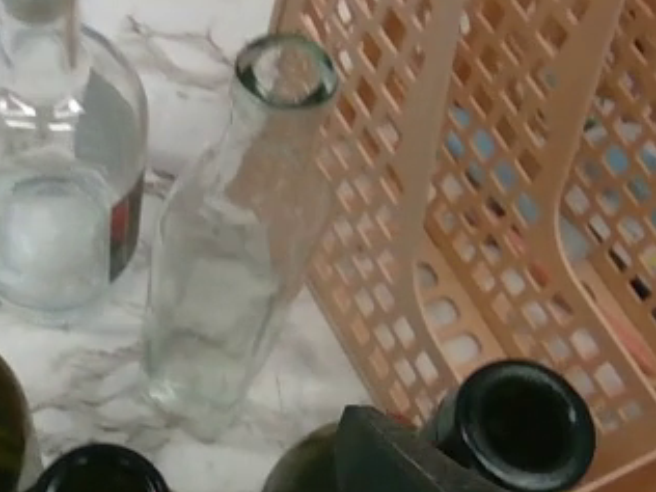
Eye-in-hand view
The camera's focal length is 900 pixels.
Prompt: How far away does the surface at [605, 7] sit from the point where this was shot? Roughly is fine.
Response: 38 centimetres

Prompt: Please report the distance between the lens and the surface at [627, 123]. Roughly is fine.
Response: 51 centimetres

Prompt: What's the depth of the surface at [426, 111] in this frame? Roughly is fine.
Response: 37 centimetres

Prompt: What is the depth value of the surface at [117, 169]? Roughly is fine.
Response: 39 centimetres

